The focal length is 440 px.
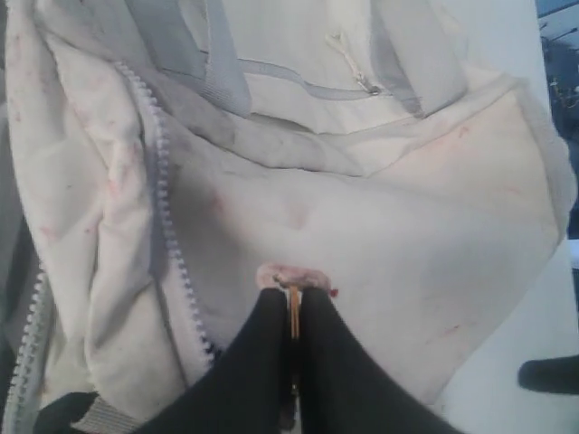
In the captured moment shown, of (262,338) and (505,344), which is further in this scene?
(505,344)

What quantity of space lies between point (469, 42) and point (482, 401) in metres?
0.414

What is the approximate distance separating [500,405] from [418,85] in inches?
15.36

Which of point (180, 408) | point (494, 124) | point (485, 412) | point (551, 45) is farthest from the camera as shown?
point (551, 45)

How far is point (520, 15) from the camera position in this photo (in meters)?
0.645

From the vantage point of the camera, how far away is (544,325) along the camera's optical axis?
0.620 m

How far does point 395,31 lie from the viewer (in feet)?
1.250

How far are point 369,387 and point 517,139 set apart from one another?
0.335 m

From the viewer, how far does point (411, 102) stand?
0.391m

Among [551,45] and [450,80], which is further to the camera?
[551,45]

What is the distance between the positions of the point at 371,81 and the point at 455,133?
3.50 inches

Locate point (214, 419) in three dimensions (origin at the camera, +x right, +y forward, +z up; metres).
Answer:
(-0.010, 0.062, -0.031)

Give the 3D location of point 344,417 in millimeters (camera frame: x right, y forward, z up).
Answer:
(8, 64, -31)

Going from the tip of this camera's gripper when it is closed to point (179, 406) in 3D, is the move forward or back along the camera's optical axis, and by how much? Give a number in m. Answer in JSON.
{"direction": "back", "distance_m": 0.054}

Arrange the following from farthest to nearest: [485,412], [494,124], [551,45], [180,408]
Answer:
[551,45] > [485,412] > [494,124] > [180,408]

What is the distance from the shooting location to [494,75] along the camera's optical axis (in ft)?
1.236

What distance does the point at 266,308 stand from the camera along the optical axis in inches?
3.98

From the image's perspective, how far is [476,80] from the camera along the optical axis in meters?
0.377

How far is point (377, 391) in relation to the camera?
0.072 m

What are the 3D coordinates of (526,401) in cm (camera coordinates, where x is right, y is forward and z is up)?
(29.7, 56.1, -25.6)

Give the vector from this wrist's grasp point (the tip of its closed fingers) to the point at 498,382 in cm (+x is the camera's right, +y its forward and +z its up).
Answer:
(24.2, 40.3, -18.4)

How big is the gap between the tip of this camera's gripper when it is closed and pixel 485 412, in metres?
0.484

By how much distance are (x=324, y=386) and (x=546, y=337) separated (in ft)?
2.192

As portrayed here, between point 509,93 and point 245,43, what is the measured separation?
0.211m

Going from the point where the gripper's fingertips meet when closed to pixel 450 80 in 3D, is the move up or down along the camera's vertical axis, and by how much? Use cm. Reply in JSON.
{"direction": "up", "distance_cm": 12.8}

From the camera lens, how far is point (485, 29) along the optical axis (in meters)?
0.567

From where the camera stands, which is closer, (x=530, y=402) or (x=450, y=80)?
(x=450, y=80)
